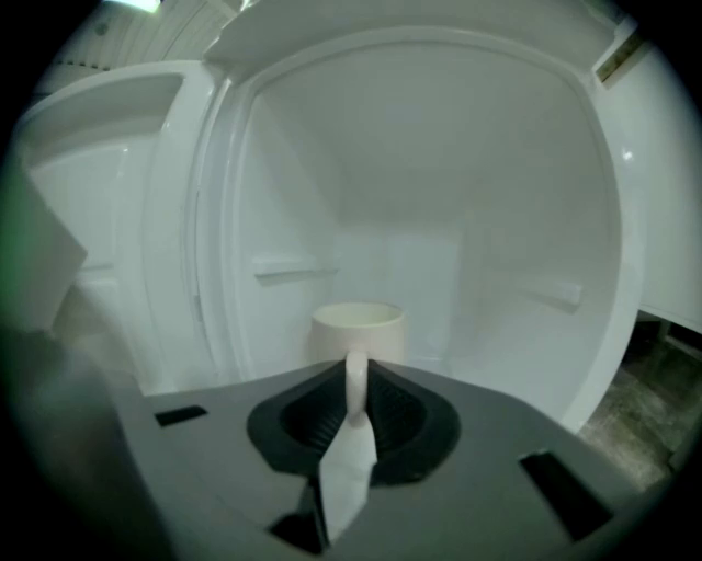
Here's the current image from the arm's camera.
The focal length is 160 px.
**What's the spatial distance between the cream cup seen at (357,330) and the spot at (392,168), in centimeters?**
Around 21.1 centimeters

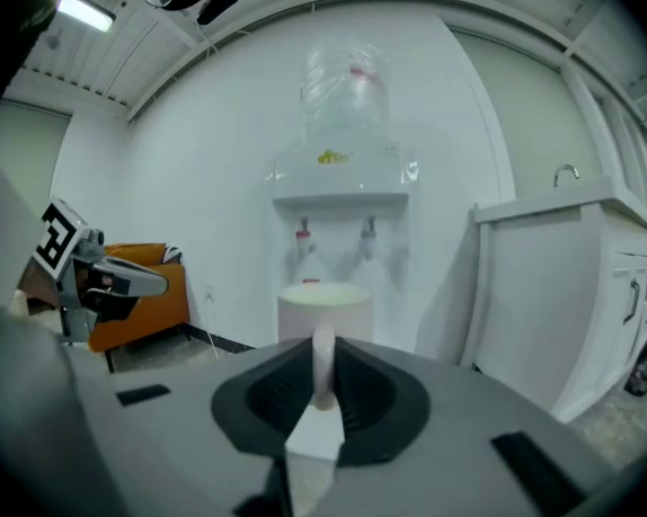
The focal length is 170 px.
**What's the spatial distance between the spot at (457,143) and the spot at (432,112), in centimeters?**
Around 18.5 centimeters

